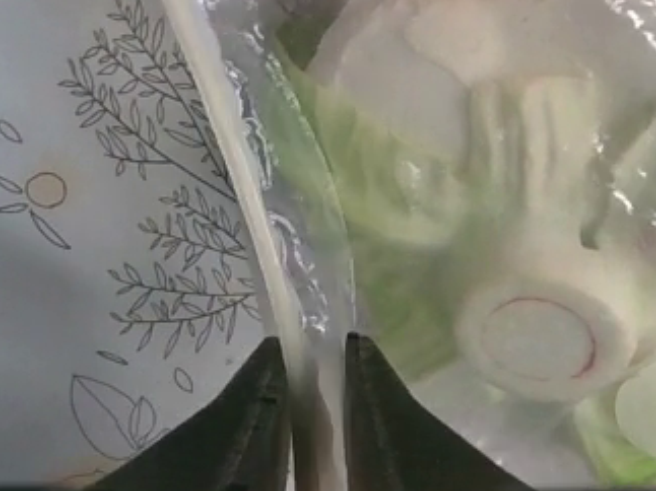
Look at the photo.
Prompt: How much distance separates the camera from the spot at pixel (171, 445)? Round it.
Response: ~4 inches

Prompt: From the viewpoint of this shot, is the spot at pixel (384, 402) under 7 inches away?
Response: yes

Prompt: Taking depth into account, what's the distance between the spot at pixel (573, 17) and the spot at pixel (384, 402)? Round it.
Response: ~3 inches

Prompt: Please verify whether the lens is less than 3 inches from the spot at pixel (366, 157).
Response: no

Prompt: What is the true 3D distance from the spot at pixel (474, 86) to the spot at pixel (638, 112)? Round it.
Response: ~1 inch

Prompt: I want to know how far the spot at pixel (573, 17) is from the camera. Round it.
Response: ~5 inches

